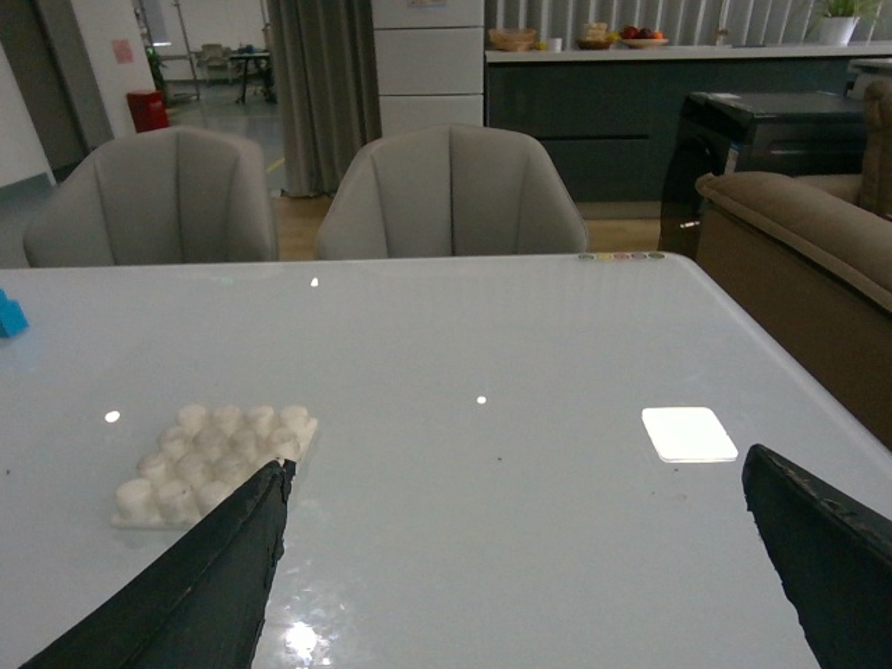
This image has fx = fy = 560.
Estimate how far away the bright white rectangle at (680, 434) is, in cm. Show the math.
Actual span: about 7.3 cm
Edge pixels: (650, 434), (728, 434)
Span in the image = 728 - 650 = 78 px
Depth = focal length * actual span / span in the image = 560 * 7.3 / 78 = 52.4 cm
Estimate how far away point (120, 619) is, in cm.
6.7
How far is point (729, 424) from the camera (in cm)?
52.4
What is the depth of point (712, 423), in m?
0.527
